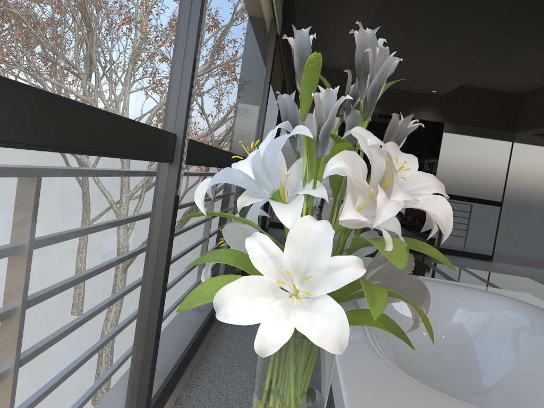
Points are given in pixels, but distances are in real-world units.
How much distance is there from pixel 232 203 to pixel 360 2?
2204 mm

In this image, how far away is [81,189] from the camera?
72.3 inches

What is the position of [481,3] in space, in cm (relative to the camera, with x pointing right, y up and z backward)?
(176, 165, -396)

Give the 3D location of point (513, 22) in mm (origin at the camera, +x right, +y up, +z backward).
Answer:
(2031, 1488, -3954)

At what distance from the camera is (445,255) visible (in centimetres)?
408

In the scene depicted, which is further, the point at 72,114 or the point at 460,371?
the point at 460,371

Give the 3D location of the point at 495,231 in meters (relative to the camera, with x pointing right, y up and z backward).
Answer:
(1.92, -0.28, -4.05)

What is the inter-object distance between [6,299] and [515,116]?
13.7 feet

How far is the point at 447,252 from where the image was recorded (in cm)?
408

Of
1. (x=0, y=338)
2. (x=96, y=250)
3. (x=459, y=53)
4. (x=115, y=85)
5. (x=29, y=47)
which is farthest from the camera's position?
(x=115, y=85)

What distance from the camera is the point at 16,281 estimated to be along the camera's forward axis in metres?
3.23

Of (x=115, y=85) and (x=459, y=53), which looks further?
(x=115, y=85)

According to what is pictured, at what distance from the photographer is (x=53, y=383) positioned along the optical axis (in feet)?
9.25

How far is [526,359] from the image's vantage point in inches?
92.5

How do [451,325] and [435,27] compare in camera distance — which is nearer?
[451,325]

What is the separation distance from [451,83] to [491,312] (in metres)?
2.14

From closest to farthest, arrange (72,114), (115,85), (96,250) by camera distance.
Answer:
(72,114), (96,250), (115,85)

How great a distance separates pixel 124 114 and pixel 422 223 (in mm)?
6659

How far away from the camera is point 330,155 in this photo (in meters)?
0.81

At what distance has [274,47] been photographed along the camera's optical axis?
4.04 meters

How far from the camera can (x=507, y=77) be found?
3.98 metres

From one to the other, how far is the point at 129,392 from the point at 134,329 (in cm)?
106

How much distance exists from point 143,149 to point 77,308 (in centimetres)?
1348
